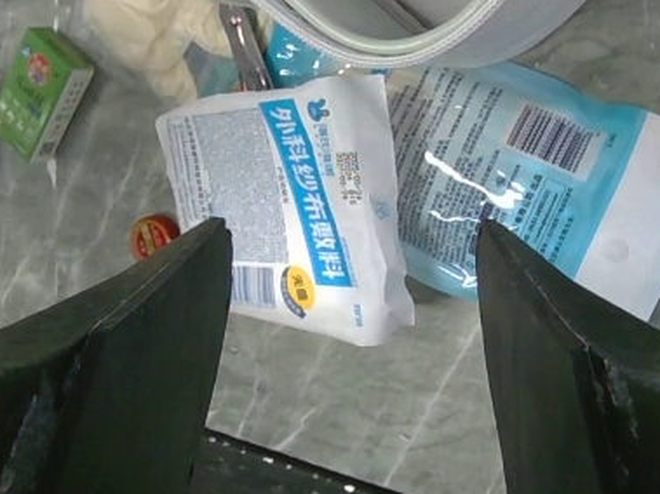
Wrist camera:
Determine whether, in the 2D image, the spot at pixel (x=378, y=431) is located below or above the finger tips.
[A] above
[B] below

B

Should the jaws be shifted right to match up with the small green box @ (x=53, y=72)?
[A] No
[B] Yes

A

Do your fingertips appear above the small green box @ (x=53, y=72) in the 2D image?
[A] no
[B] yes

A

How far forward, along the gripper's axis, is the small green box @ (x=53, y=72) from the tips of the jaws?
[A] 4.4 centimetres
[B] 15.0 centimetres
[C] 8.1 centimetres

B

